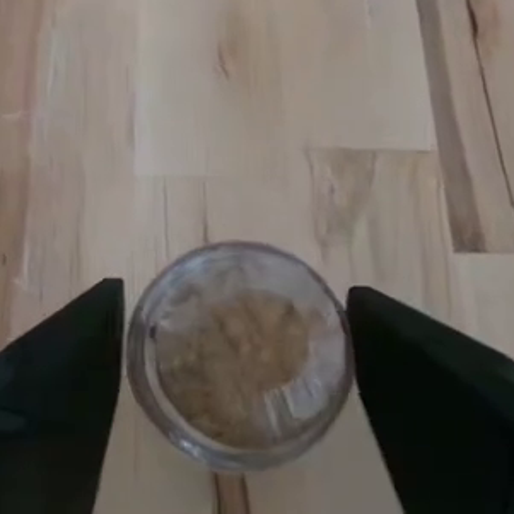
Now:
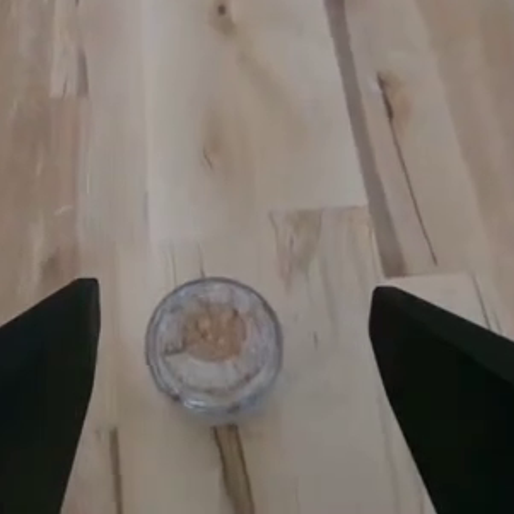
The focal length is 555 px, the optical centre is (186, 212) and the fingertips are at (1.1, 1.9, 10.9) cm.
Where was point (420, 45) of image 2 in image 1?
out of view
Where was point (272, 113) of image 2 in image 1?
[315, 10]
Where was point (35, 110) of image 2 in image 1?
out of view
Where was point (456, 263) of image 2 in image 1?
out of view
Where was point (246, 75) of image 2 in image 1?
out of view
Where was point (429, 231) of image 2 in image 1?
out of view
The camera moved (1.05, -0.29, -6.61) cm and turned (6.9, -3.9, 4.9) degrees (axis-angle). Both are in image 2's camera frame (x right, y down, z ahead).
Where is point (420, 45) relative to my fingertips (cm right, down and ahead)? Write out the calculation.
Match in image 1: out of view, so can't triangulate
Estimated depth: about 25.8 cm
Right of the camera = (x - centre x) * depth / focal length = (420 - 186) * 25.8 / 555 = 10.9 cm
Down from the camera = (y - centre y) * depth / focal length = (45 - 212) * 25.8 / 555 = -7.8 cm
Offset = (right, down, depth) - fingertips = (10.9, -7.8, 25.8) - (1.1, 1.9, 10.9) = (9.8, -9.7, 14.9) cm
If I closed now, would that point be between the fingertips? no
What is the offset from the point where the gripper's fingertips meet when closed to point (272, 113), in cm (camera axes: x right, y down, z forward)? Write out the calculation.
Match in image 1: (315, 10)
Lens distortion: small
Corrected for the turn = (315, 10) rotated by (-6.9, 3.9, -4.9) degrees = (335, 69)
Shift in x = 335 - 272 = 63 px
Pixels from centre = 335 - 186 = 149 px
Depth = (focal length * move right - pixels from centre * move ahead) / shift = (555 * 1.05 - 149 * (-6.61)) / 63 = (582.75 - (-984.89)) / 63 = 1567.64 / 63 = 24.9 cm
Right of the camera = (x - centre x) * depth / focal length = (272 - 186) * 24.9 / 555 = 3.9 cm
Down from the camera = (y - centre y) * depth / focal length = (113 - 212) * 24.9 / 555 = -4.4 cm
Offset = (right, down, depth) - fingertips = (3.9, -4.4, 24.9) - (1.1, 1.9, 10.9) = (2.8, -6.3, 14.0) cm
If I closed now, would that point be between the fingertips? no
